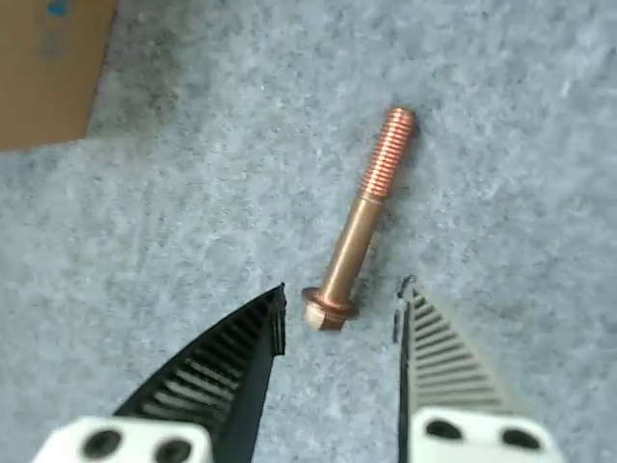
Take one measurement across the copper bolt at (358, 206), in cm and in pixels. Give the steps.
Physical size ≈ 7.3 cm
Edges: (321, 330), (384, 122)
Size in pixels = sqrt((384 - 321)^2 + (330 - 122)^2) = 217 px
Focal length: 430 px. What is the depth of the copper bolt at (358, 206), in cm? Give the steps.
Depth = focal length * physical size / size in pixels = 430 * 7.3 / 217 = 14.5 cm
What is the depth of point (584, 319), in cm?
14.1
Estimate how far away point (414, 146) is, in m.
0.138
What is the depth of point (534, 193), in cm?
13.4
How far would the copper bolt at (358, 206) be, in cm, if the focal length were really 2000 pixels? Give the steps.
Depth = focal length * physical size / size in pixels = 2000 * 7.3 / 217 = 67.3 cm
